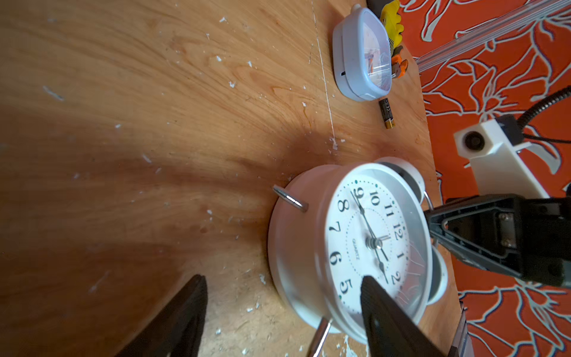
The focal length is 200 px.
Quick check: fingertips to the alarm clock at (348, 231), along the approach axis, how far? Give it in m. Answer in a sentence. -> Only counting the approach direction, the alarm clock at (348, 231) is forward of the fingertip plane by 0.038 meters.
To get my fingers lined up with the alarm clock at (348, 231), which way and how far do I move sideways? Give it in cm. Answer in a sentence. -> Lining my fingers up with the alarm clock at (348, 231) takes a sideways move of 3.8 centimeters right.
